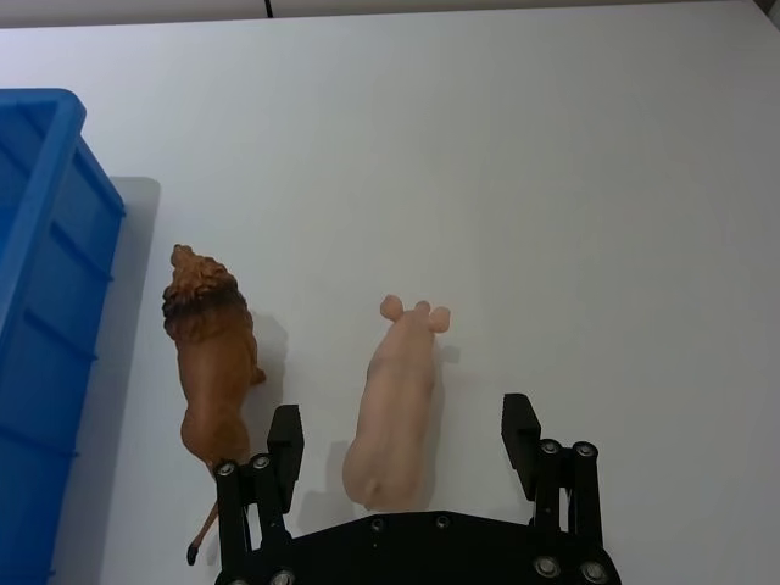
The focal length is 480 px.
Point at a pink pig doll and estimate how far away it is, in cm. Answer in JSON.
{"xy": [396, 414], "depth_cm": 19.2}
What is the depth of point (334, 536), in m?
0.110
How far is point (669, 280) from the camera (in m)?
0.265
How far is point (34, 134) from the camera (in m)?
0.245
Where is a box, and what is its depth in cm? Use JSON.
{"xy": [49, 306], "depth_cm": 20.6}
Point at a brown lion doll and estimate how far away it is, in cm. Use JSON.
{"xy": [217, 367], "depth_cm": 18.8}
